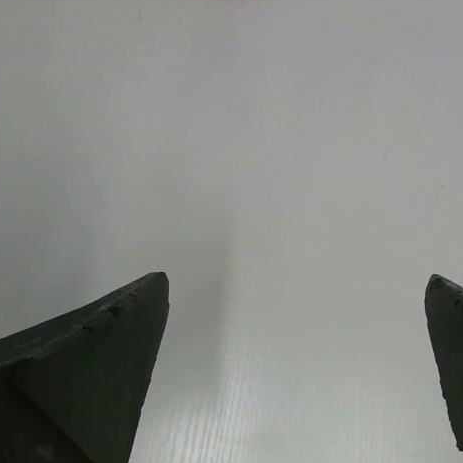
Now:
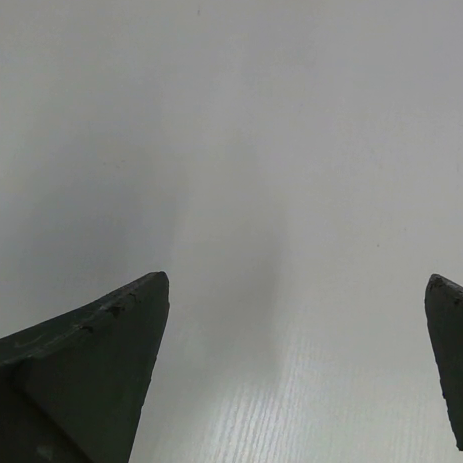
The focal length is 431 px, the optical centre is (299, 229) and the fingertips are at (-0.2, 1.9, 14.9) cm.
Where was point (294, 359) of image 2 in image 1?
[237, 361]
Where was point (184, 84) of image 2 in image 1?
[121, 88]
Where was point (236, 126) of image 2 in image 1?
[173, 129]
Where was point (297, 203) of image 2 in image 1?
[236, 204]
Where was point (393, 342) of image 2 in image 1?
[337, 336]
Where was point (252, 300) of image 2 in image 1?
[196, 304]
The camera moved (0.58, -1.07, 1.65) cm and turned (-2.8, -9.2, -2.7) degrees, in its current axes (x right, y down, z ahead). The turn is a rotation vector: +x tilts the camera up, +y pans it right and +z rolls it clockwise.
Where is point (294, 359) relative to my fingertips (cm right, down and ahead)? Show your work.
Same point in image 1: (237, 361)
Lens distortion: small
With the camera's turn undone = (237, 361) rotated by (2.8, 9.2, 2.7) degrees = (301, 336)
Parallax in y = 336 - 359 = -23 px
Pixels from centre = 336 - 229 = 107 px
Depth = (focal length * move down - pixels from centre * move ahead) / parallax = (431 * (-1.07) - 107 * 1.65) / (-23) = (-461.17 - 176.55) / (-23) = -637.72 / (-23) = 27.7 cm
Right of the camera = (x - centre x) * depth / focal length = (294 - 299) * 27.7 / 431 = -0.3 cm
Down from the camera = (y - centre y) * depth / focal length = (359 - 229) * 27.7 / 431 = 8.4 cm
From the fingertips = (right, down, depth) - fingertips = (-0.3, 8.4, 27.7) - (-0.2, 1.9, 14.9) = (-0.1, 6.5, 12.8) cm
If I closed now, would that point be between the fingertips? no
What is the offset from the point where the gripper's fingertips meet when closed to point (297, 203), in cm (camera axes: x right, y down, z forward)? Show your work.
Same point in image 1: (236, 204)
Lens distortion: too large to triangulate
Depth ~ 30.5 cm
Right of the camera = (x - centre x) * depth / focal length = (297 - 299) * 30.5 / 431 = -0.1 cm
Down from the camera = (y - centre y) * depth / focal length = (203 - 229) * 30.5 / 431 = -1.8 cm
From the fingertips = (right, down, depth) - fingertips = (-0.1, -1.8, 30.5) - (-0.2, 1.9, 14.9) = (0.1, -3.7, 15.6) cm
If I closed now, would that point be between the fingertips? no
